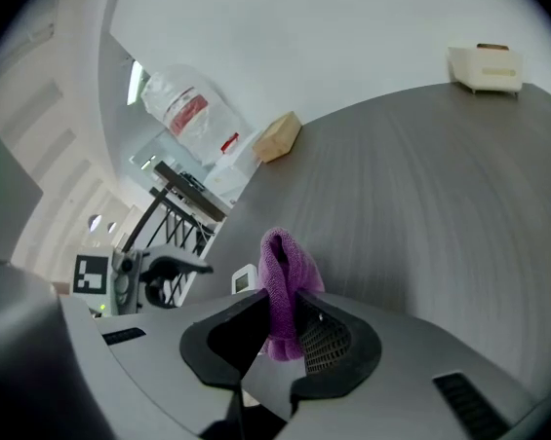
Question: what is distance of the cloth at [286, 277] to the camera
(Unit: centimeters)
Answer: 10.3 centimetres

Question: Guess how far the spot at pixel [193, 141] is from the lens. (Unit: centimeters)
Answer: 50.9 centimetres

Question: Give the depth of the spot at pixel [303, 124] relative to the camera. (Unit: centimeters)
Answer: 56.5 centimetres

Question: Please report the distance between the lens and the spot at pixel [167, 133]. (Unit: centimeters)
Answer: 308.5 centimetres

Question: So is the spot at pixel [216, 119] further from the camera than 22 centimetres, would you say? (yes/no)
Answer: yes

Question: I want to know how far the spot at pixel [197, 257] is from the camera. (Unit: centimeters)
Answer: 20.6 centimetres

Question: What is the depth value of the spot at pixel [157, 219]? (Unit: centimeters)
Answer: 225.6 centimetres

